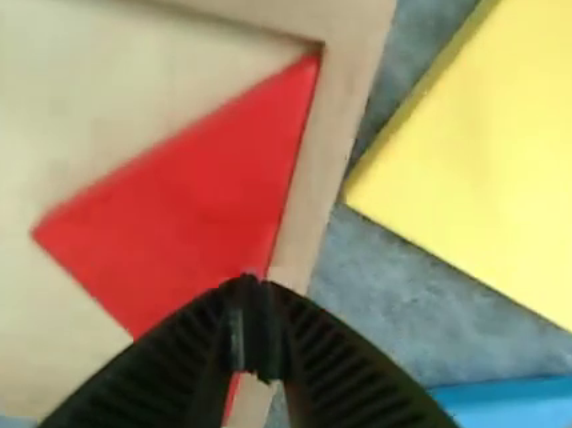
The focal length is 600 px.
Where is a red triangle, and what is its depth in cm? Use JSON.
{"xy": [188, 208], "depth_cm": 12.0}
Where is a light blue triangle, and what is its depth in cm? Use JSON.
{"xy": [508, 415], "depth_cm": 14.8}
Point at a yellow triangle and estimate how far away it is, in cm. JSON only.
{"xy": [508, 130], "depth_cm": 10.9}
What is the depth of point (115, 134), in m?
0.119
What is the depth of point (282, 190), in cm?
11.8
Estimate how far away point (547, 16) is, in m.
0.099
